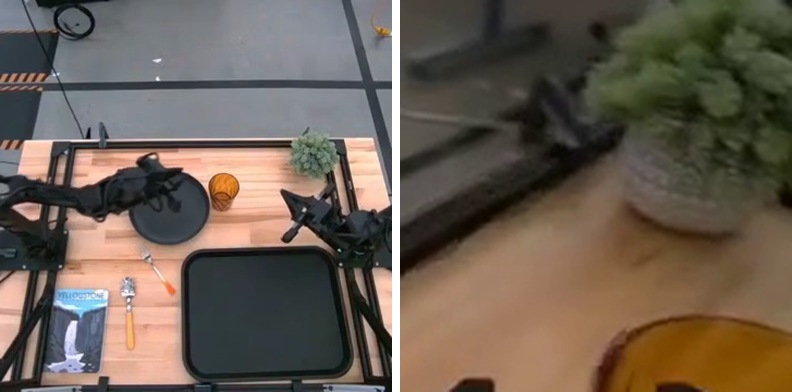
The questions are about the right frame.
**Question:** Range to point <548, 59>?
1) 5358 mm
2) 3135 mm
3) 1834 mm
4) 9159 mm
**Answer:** 2) 3135 mm

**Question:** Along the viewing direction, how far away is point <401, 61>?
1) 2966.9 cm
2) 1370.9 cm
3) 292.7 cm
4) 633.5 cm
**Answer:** 3) 292.7 cm

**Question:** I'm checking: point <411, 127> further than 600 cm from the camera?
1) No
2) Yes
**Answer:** 1) No

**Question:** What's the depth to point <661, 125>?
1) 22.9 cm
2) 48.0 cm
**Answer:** 2) 48.0 cm

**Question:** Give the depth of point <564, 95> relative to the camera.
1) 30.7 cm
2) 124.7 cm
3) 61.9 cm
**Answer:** 3) 61.9 cm

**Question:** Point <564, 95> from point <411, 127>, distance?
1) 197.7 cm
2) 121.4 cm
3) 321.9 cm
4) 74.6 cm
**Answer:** 1) 197.7 cm

